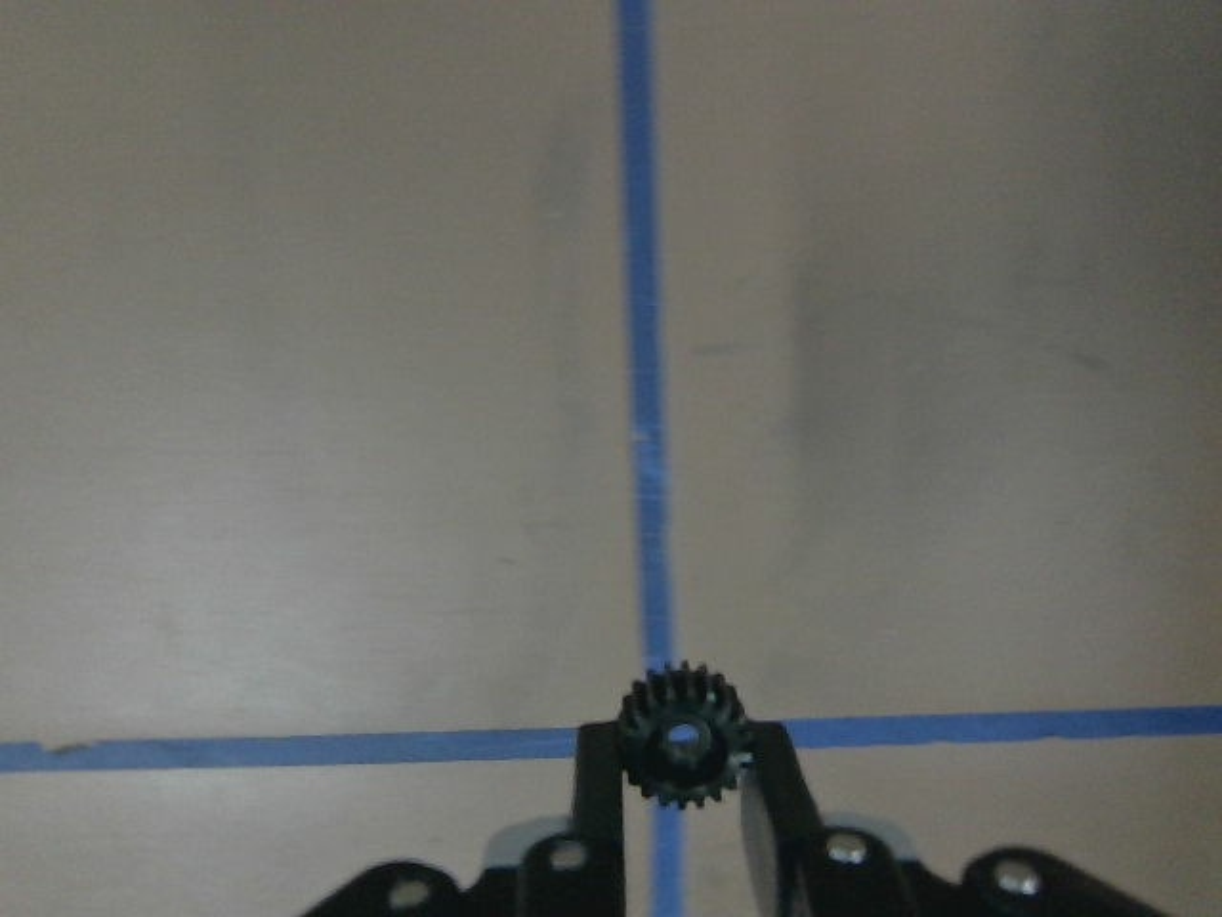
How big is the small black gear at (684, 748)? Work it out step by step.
True span ≈ 2.3 cm
Opposite edges: (684, 663), (684, 807)
Span in pixels = 807 - 663 = 144 px
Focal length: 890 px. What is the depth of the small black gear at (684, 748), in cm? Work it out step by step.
Distance = focal length · true span / span in pixels = 890 · 2.3 / 144 = 14.2 cm
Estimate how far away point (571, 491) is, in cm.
25.9
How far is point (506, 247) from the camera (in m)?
0.25
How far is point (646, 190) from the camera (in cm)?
24.6
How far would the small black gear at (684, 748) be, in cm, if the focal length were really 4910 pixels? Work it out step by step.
Distance = focal length · true span / span in pixels = 4910 · 2.3 / 144 = 78.4 cm
